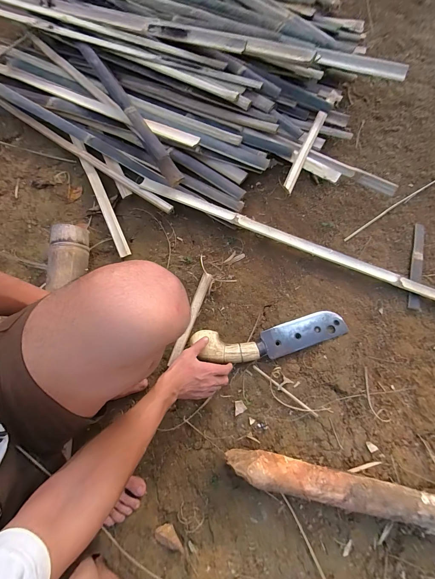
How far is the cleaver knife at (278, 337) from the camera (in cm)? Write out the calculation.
Opposite edges: (199, 354), (348, 330)
True span across the line of sight ≈ 36.4 cm
Span in pixels = √((348 − 199)² + (354 − 330)²) = 151 px
Focal length ≈ 260 px
Distance = focal length × true span ÷ span in pixels = 260 × 36.4 ÷ 151 = 62.7 cm
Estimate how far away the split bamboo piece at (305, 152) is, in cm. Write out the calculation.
Opposite edges: (322, 111), (286, 191)
True span across the line of sight ≈ 22.5 cm
Span in pixels = √((322 − 286)² + (191 − 111)²) = 88 px
Distance = focal length × true span ÷ span in pixels = 260 × 22.5 ÷ 88 = 66.5 cm
